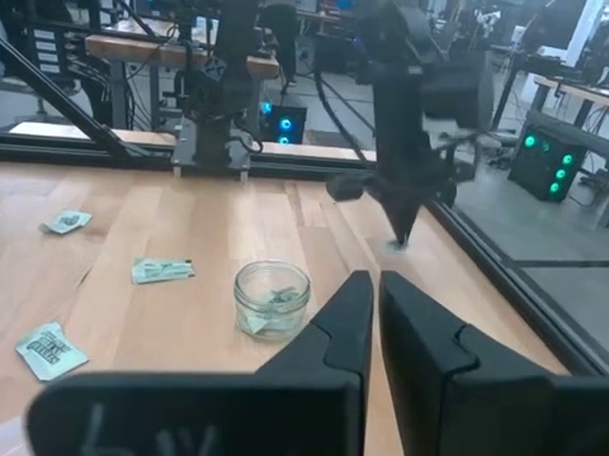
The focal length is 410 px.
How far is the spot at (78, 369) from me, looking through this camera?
roughly 0.340 m
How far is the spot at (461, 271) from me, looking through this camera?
roughly 0.543 m
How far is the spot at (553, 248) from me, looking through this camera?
roughly 2.587 m
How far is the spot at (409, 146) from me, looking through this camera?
roughly 0.455 m
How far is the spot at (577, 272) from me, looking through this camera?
roughly 2.363 m
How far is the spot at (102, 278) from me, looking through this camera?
roughly 0.441 m
